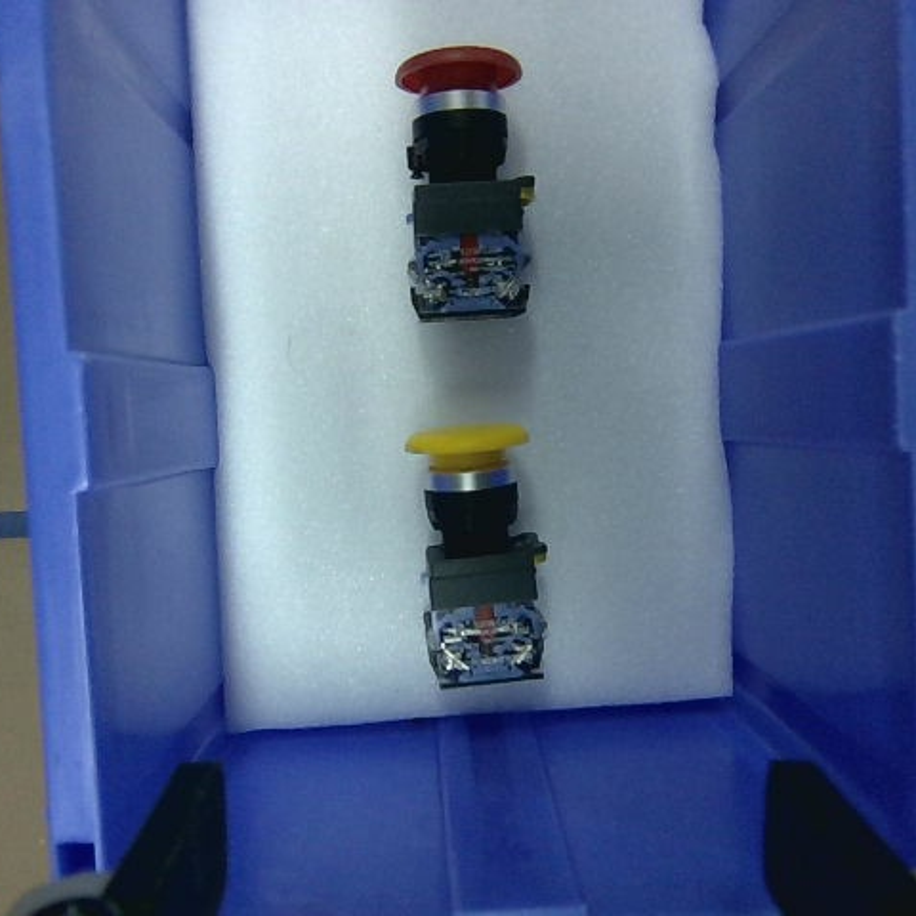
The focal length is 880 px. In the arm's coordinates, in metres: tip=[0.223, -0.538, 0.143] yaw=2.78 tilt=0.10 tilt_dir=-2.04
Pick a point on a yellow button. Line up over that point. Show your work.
Yellow button: at (474, 554)
Spot straight below the gripper: (474, 646)
Error right in the image ≈ 0.001 m
Error up in the image ≈ 0.028 m
Image right, in the arm's axes = (cos(yaw), sin(yaw)) = (cos(2.78), sin(2.78)) = (-0.935, 0.354)
Image up, in the arm's axes = (-sin(yaw), cos(yaw)) = (-0.354, -0.935)
Move = error right · image right + error up · image up = 0.001 · (-0.935, 0.354) + 0.028 · (-0.354, -0.935) = (-0.011, -0.026) m
Goal = tip + move = (0.223, -0.538) + (-0.011, -0.026) = (0.212, -0.564) m
Distance to move = √((-0.011)² + (-0.026)²) = 0.028 m
Lined up before the move (within 0.02 m)? 0.028 ≥ 0.02, so no
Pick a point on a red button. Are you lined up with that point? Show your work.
Red button: at (466, 182)
Spot straight below the gripper: (474, 646)
Error right in the image ≈ 0.001 m
Error up in the image ≈ 0.139 m
Image right, in the arm's axes = (cos(yaw), sin(yaw)) = (cos(2.78), sin(2.78)) = (-0.935, 0.354)
Image up, in the arm's axes = (-sin(yaw), cos(yaw)) = (-0.354, -0.935)
Move = error right · image right + error up · image up = 0.001 · (-0.935, 0.354) + 0.139 · (-0.354, -0.935) = (-0.050, -0.130) m
Goal = tip + move = (0.223, -0.538) + (-0.050, -0.130) = (0.173, -0.668) m
Distance to move = √((-0.050)² + (-0.130)²) = 0.139 m
Lined up (within 0.02 m)? 0.139 ≥ 0.02, so no
